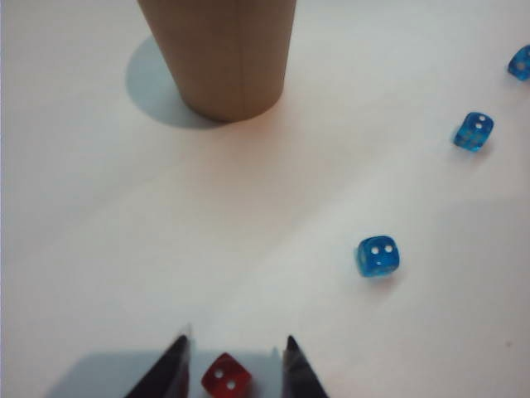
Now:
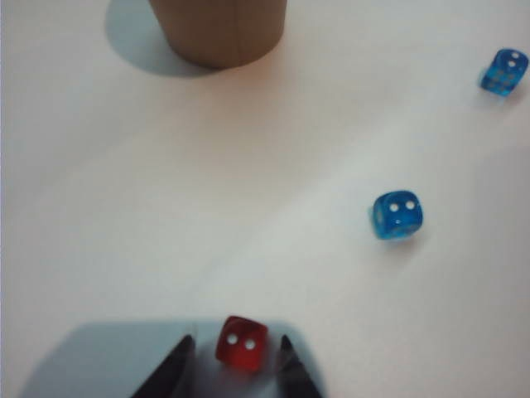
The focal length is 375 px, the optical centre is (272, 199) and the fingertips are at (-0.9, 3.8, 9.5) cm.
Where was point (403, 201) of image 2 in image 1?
[383, 245]
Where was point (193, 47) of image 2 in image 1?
[204, 102]
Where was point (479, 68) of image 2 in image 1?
[452, 127]
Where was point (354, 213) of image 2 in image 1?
[341, 253]
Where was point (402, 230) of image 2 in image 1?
[382, 270]
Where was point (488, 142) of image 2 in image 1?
[458, 192]
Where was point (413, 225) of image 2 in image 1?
[391, 265]
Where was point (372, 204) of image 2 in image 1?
[357, 245]
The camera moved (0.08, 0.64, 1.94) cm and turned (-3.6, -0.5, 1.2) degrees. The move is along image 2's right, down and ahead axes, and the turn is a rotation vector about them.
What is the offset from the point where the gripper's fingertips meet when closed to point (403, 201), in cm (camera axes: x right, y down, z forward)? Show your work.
In image 1: (383, 245)
Lens distortion: small
Corrected for the turn = (383, 245) rotated by (3.6, 0.5, -1.2) degrees = (387, 219)
Parallax in y = 219 − 201 = 18 px
Pixels from centre = 219 − 199 = 20 px
Depth = (focal length × move down − pixels from centre × move ahead) / parallax = (375 × 0.64 − 20 × 1.94) / 18 = (240 − 38.8) / 18 = 201.2 / 18 = 11.2 cm
Right of the camera = (x − centre x) × depth / focal length = (403 − 272) × 11.2 / 375 = 3.9 cm
Down from the camera = (y − centre y) × depth / focal length = (201 − 199) × 11.2 / 375 = 0.1 cm
Offset = (right, down, depth) − fingertips = (3.9, 0.1, 11.2) − (-0.9, 3.8, 9.5) = (4.8, -3.7, 1.7) cm
Between the fingers? no
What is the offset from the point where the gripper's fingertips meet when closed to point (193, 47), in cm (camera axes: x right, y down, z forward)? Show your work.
In image 1: (204, 102)
Lens distortion: small
Corrected for the turn = (204, 102) rotated by (3.6, 0.5, -1.2) degrees = (204, 78)
Parallax in y = 78 − 47 = 31 px
Pixels from centre = 78 − 199 = -121 px
Depth = (focal length × move down − pixels from centre × move ahead) / parallax = (375 × 0.64 − (-121) × 1.94) / 31 = (240 − (-234.74)) / 31 = 474.74 / 31 = 15.3 cm
Right of the camera = (x − centre x) × depth / focal length = (193 − 272) × 15.3 / 375 = -3.2 cm
Down from the camera = (y − centre y) × depth / focal length = (47 − 199) × 15.3 / 375 = -6.2 cm
Offset = (right, down, depth) − fingertips = (-3.2, -6.2, 15.3) − (-0.9, 3.8, 9.5) = (-2.3, -10.0, 5.8) cm
Between the fingers? no
